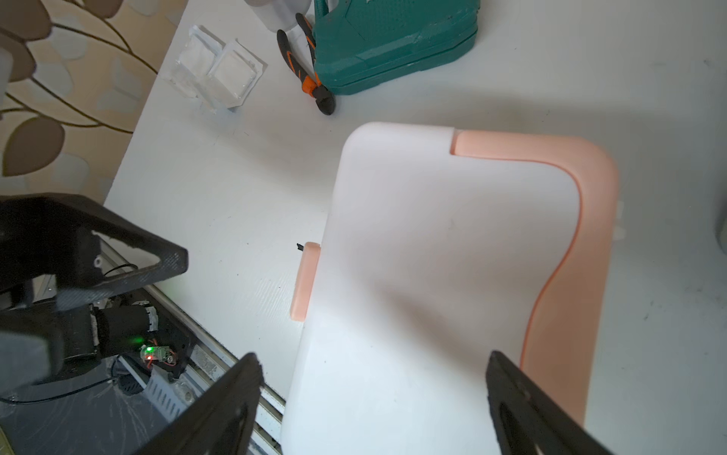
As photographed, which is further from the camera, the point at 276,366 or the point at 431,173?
the point at 276,366

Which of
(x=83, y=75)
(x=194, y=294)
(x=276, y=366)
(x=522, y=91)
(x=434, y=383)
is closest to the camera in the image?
(x=434, y=383)

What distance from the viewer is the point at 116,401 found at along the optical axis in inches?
15.74

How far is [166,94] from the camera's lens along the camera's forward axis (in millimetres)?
473

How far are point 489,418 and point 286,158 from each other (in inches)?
13.75

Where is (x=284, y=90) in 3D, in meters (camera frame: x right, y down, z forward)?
(-0.127, -0.188, 0.386)

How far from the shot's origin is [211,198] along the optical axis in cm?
40.2

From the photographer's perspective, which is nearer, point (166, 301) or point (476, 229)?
point (476, 229)

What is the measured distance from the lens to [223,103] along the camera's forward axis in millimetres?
422

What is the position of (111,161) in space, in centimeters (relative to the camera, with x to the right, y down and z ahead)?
(-55.2, -12.4, 54.5)

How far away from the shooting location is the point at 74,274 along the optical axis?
16.2 centimetres

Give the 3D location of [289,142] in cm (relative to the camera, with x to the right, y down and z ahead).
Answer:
(-11.5, -11.0, 37.0)

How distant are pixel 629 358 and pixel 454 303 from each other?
8.72 inches

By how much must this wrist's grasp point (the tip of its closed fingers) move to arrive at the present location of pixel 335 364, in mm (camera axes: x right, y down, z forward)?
(-20, 27, 56)

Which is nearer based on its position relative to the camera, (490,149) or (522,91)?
(490,149)

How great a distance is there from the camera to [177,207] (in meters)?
0.42

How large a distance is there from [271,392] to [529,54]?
0.49 metres

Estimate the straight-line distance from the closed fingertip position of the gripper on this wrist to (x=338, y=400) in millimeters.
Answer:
71

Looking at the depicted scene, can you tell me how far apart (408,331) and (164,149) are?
529 millimetres

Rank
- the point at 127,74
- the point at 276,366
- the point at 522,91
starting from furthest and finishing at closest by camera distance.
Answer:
the point at 127,74 > the point at 276,366 > the point at 522,91

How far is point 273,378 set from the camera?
0.33 metres

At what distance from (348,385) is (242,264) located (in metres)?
0.28

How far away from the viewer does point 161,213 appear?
43.3cm

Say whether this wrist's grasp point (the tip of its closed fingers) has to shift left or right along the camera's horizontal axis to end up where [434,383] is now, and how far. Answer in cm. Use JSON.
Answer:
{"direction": "right", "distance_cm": 3.4}

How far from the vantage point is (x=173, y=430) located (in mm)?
62

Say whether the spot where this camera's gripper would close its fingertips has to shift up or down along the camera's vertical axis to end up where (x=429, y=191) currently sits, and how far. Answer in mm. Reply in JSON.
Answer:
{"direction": "up", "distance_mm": 68}

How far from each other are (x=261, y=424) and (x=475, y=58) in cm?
50.0
